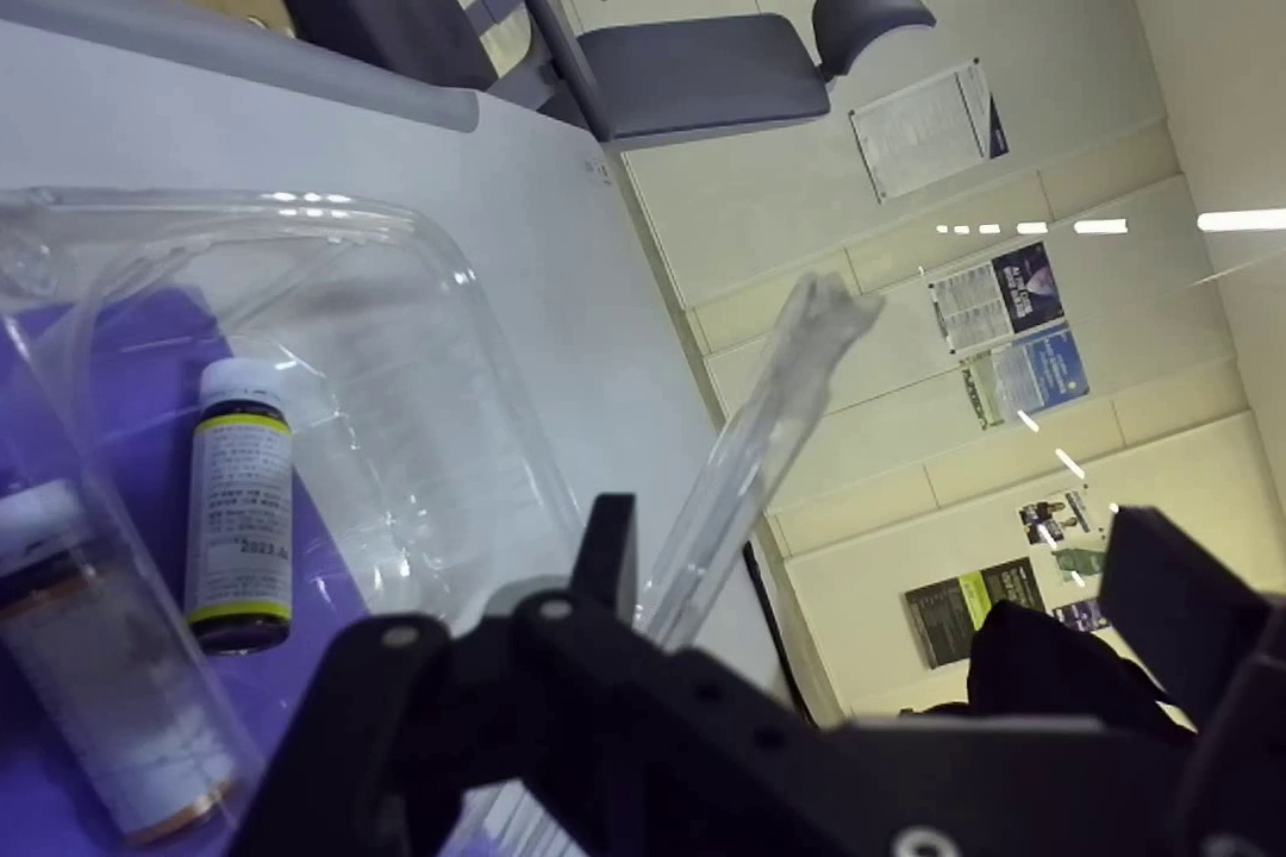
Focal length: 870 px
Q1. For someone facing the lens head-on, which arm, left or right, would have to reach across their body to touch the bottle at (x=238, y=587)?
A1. left

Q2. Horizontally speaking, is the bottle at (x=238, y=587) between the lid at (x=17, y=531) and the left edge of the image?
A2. no

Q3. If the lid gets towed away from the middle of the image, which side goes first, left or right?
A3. left

